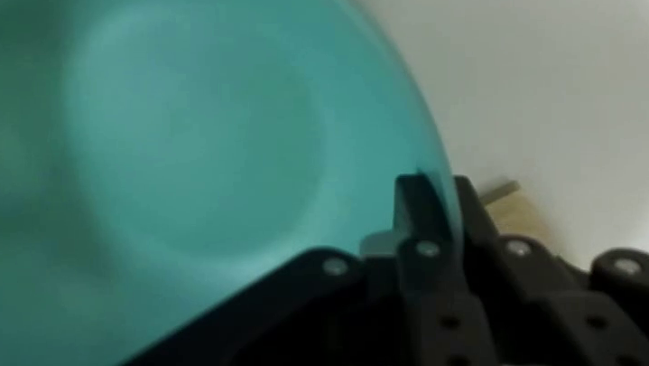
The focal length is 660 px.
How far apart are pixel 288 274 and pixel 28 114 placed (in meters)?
0.126

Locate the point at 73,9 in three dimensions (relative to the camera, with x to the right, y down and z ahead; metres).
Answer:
(-0.071, -0.049, 0.185)

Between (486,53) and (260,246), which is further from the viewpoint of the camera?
(260,246)

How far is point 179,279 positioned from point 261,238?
0.110ft

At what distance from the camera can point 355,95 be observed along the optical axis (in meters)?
0.187

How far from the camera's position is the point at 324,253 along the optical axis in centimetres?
12.3

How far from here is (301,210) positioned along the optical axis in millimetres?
214

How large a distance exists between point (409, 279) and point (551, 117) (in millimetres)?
107

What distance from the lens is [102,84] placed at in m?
0.203

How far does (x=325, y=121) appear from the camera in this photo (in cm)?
19.8

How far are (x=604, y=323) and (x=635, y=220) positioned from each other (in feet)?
0.418

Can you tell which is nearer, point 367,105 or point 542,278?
point 542,278

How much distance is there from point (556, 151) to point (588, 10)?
0.044m

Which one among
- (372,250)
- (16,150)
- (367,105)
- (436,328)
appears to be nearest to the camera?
(436,328)

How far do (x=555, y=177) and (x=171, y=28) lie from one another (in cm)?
12.6

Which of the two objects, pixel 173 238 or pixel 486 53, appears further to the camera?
pixel 173 238

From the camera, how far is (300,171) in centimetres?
20.8

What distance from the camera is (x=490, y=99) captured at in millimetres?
201

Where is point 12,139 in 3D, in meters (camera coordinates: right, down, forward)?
(-0.097, -0.014, 0.204)

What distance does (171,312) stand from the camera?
229 mm

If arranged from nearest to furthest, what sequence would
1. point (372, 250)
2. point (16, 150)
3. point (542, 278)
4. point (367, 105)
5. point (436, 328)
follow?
1. point (436, 328)
2. point (542, 278)
3. point (372, 250)
4. point (367, 105)
5. point (16, 150)

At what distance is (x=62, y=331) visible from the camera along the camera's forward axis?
0.719 ft

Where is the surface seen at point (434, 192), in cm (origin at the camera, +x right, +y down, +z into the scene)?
(2.5, 0.2, 15.4)
